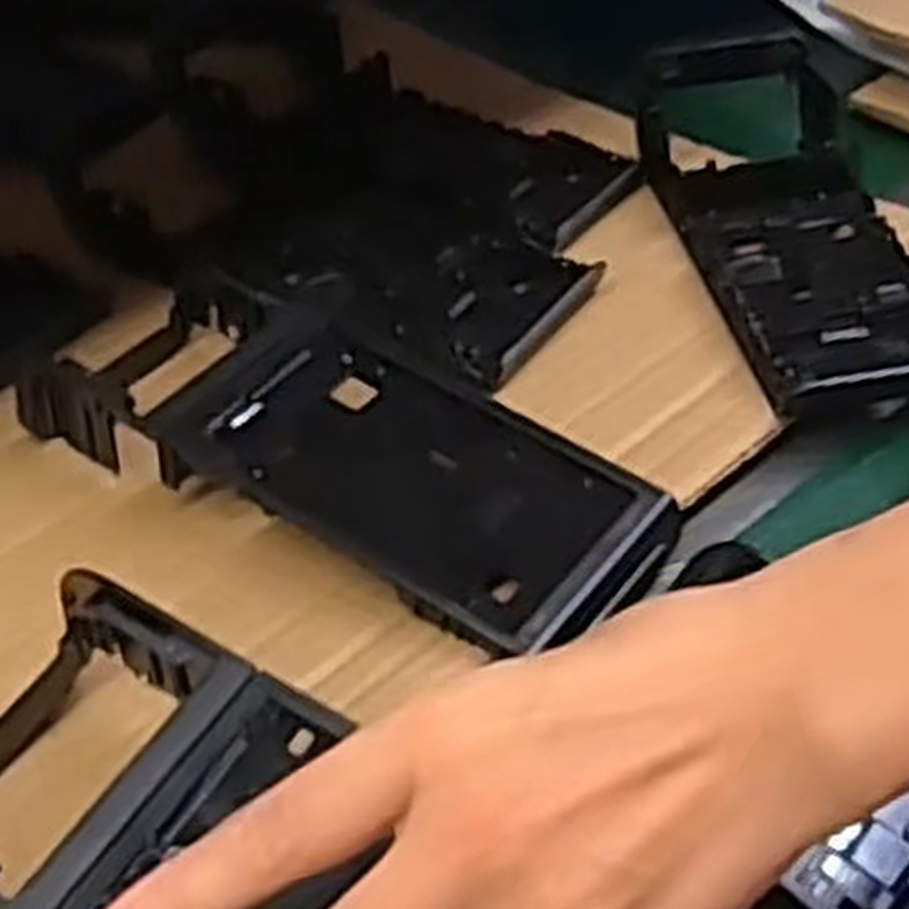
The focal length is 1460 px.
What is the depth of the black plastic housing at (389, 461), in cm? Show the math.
Opposite edges: (58, 355), (606, 614)
Real span ≈ 18.9 cm
Apparent span = √((606 - 58)² + (614 - 355)²) = 606 px
Distance = focal length · real span / apparent span = 1460 · 18.9 / 606 = 45.5 cm
